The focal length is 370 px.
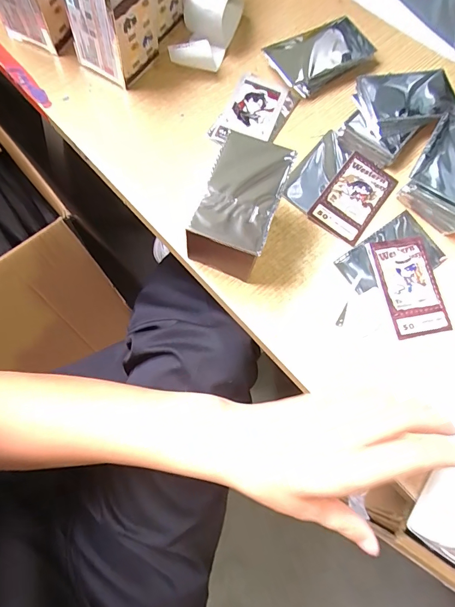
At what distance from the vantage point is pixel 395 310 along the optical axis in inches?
16.03

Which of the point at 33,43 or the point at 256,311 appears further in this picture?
the point at 33,43

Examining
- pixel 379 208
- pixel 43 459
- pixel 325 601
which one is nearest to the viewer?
pixel 43 459

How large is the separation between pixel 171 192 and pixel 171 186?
0.02m

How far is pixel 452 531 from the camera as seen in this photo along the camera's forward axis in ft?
1.03

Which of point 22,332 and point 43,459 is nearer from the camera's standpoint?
point 43,459

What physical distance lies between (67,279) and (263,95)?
18.92 inches

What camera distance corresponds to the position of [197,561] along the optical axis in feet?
1.31

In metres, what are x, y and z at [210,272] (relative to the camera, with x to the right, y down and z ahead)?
(-0.019, -0.034, 0.406)

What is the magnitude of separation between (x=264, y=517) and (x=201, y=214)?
95.7 cm

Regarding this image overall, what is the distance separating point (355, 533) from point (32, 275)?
645 millimetres

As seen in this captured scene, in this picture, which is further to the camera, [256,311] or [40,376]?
[256,311]

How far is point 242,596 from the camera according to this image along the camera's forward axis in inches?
38.91

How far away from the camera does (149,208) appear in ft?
2.29

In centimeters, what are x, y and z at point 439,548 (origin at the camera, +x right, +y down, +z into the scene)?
(18.2, 21.0, 32.1)

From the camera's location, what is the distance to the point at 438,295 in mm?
417

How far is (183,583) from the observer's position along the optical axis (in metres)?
0.39

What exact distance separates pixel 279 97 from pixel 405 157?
0.18 metres

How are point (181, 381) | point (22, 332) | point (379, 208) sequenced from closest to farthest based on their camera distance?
1. point (181, 381)
2. point (379, 208)
3. point (22, 332)

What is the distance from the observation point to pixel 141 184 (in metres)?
0.65

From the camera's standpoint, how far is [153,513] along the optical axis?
38.7 cm

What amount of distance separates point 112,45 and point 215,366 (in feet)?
1.24

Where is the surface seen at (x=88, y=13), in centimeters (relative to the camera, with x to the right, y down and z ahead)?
(-15.2, -31.5, 40.8)
